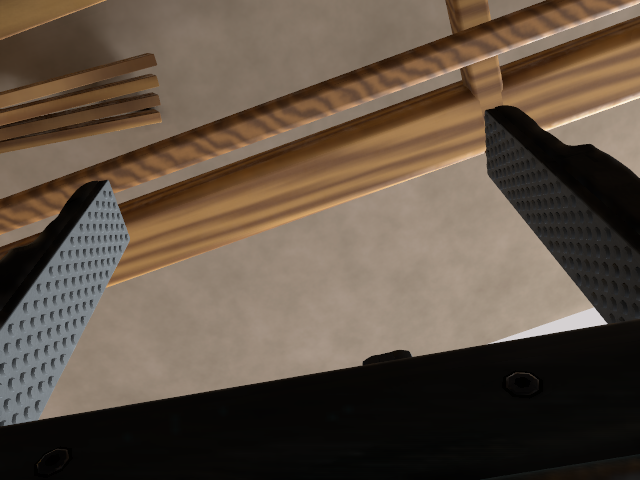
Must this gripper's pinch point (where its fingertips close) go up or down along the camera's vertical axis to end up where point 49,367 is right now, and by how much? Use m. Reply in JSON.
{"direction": "down", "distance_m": 0.053}

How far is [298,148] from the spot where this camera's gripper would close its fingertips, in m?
1.32

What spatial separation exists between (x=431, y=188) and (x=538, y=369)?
2.00 meters

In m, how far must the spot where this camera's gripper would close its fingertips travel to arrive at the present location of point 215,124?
1.13

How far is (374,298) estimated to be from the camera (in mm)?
2200

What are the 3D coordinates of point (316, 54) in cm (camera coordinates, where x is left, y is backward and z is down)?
(1.1, -178.7, -55.7)

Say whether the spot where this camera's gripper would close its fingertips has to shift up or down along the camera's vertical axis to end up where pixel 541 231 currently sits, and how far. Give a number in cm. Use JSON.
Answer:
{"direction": "down", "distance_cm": 2.0}

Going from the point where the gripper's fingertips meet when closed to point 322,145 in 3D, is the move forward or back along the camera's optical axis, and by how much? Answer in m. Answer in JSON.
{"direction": "forward", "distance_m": 1.284}

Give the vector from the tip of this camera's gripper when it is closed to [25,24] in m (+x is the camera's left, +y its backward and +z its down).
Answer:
(0.245, -0.302, -0.162)

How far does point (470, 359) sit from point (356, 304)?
2.14m

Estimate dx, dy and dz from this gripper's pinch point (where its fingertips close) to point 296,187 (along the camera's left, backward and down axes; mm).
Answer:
(53, -1311, -112)

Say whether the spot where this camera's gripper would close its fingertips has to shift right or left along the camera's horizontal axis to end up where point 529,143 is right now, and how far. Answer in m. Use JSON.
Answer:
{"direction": "right", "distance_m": 0.065}

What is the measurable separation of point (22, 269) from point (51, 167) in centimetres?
186.6

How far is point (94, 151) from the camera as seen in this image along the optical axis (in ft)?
6.02

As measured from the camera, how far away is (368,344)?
2.29 metres

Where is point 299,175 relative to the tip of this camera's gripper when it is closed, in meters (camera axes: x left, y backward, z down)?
(0.045, -1.297, -0.141)

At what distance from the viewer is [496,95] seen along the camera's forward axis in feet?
4.84

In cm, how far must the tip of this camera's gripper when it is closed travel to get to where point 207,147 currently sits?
113.4

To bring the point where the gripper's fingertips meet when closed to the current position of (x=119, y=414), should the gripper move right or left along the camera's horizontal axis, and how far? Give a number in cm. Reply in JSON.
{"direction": "left", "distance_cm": 2.0}

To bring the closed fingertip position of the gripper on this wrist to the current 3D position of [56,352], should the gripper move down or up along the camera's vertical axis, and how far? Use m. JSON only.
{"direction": "down", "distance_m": 0.050}
